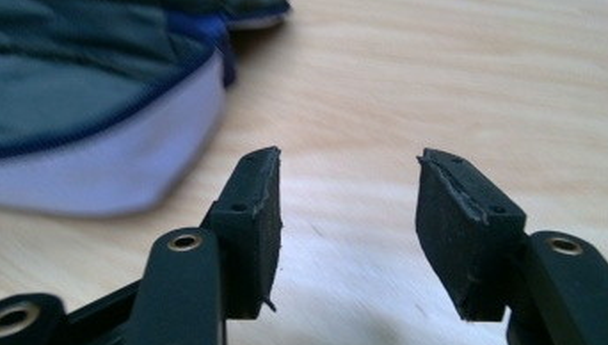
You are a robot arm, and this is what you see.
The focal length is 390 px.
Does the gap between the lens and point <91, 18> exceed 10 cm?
yes
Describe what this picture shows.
Two black gripper fingers are open above a light wood-grain surface, with a blurry dark green and pale fabric item with dark blue edging at the upper left.
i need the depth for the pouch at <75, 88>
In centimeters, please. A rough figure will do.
21 cm
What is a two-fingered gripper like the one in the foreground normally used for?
Grasping and holding objects
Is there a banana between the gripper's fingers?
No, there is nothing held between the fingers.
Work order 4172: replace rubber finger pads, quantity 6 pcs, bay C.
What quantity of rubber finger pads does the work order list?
6 pcs
